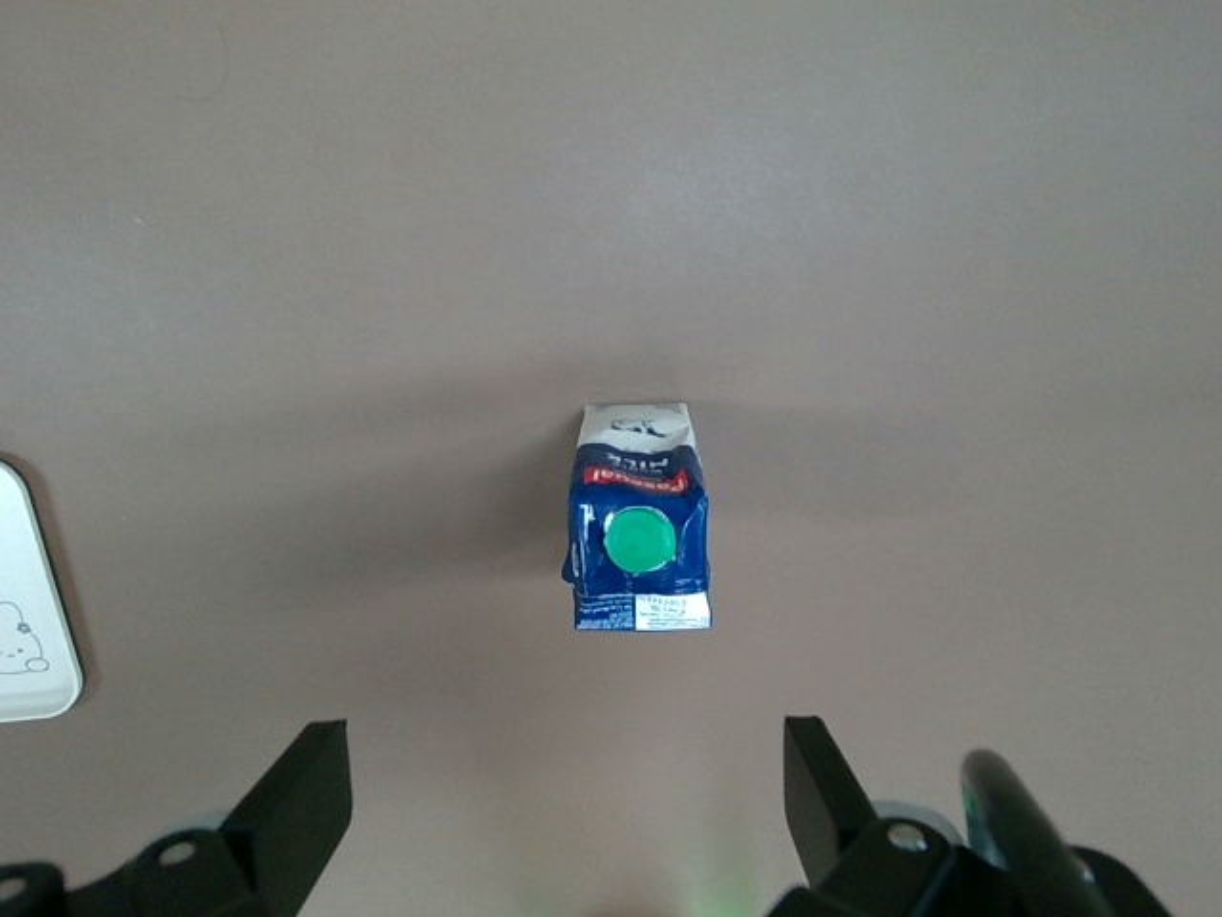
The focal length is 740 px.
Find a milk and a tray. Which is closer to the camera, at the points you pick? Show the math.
Milk: pixel (640, 545), depth ≈ 35.4 cm
Tray: pixel (29, 612), depth ≈ 58.2 cm
Compare the depths: 35.4 < 58.2
Answer: milk
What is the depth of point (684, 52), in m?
0.486
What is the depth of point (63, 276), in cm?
52.3
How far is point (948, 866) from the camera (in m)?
0.099
